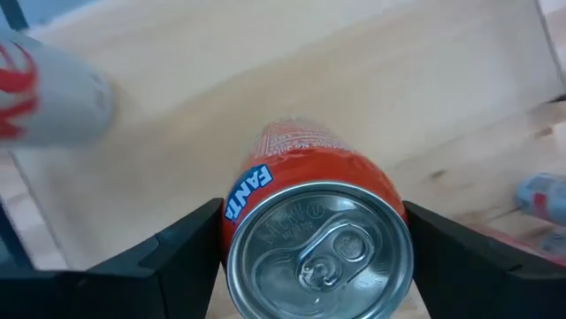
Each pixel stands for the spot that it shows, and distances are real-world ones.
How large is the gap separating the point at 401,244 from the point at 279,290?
3.8cm

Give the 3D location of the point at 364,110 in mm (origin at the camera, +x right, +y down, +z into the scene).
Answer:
(59, -38, 212)

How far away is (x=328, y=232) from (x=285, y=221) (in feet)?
0.041

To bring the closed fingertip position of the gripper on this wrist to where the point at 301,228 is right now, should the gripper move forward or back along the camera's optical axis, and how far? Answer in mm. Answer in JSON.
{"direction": "back", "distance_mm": 30}

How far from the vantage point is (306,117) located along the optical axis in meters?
0.212

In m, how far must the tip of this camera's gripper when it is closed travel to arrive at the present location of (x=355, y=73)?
0.137

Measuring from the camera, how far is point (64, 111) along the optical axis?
16.1 cm

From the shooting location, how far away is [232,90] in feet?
0.693

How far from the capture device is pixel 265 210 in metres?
0.078

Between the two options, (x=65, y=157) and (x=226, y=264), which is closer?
(x=226, y=264)

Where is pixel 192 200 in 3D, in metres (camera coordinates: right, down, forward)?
(-0.072, 0.029, 0.220)

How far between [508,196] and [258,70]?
0.364 metres

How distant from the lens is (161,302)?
0.197 feet

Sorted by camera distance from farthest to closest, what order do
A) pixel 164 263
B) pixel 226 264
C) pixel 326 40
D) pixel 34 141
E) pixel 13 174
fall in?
pixel 13 174 > pixel 326 40 > pixel 34 141 > pixel 226 264 > pixel 164 263

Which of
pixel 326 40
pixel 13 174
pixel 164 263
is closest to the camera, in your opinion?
pixel 164 263

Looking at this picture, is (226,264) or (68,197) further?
(68,197)

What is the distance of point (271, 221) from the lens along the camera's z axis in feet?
0.259

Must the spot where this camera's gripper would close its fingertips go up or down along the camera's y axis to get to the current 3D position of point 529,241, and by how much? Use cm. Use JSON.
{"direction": "down", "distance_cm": 8.5}

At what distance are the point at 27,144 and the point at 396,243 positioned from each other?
0.195 meters

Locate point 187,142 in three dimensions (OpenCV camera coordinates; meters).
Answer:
(-0.073, -0.015, 0.215)

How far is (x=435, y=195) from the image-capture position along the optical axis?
0.368m

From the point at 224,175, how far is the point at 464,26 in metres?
0.208

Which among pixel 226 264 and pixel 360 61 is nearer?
pixel 226 264

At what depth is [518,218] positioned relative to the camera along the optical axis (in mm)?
370

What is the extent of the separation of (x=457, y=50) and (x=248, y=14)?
0.509ft

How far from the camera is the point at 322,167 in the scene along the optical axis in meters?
0.082

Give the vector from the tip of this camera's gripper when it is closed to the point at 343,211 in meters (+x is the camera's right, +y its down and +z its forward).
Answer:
(0.006, -0.005, -0.030)
